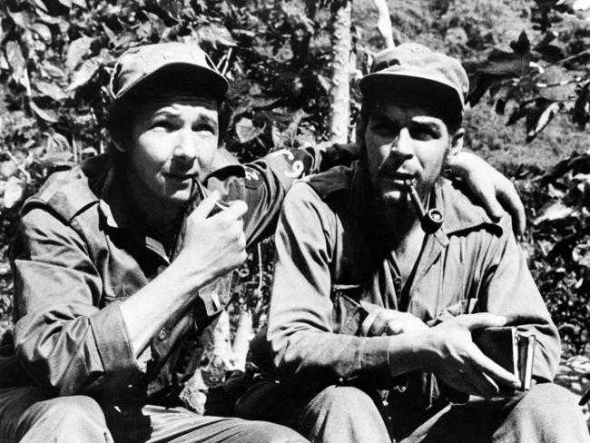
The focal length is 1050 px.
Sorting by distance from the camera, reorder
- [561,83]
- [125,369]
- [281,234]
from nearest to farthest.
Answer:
[125,369]
[281,234]
[561,83]

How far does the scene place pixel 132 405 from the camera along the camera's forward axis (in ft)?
11.2

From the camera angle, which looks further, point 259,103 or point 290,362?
point 259,103

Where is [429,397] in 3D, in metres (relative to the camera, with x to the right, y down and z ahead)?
(0.43, 0.56, 3.34)

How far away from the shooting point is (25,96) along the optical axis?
5.27 metres

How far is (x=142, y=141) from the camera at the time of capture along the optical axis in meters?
3.47

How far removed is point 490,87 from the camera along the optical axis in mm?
4688

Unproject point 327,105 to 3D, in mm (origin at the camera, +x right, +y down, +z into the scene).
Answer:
(182, -655, 5934)

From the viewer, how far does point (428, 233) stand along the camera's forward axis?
140 inches

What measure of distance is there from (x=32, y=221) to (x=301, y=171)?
1.11 meters

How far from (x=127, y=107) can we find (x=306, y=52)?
2.53 m

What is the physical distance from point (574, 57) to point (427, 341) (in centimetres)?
215

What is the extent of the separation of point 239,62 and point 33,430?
365 cm

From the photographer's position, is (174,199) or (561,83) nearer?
(174,199)

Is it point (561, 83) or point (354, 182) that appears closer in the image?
point (354, 182)

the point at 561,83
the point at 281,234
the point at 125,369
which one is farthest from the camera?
the point at 561,83

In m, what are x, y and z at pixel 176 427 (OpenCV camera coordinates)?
(-0.38, 0.66, 3.35)

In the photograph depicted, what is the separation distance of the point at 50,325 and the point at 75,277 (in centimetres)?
26

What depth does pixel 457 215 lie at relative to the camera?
11.9 feet

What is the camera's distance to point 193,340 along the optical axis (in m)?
3.58

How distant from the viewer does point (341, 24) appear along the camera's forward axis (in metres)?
5.42

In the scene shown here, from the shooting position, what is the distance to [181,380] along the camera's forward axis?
3.54m

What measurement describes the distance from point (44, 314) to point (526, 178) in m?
3.96
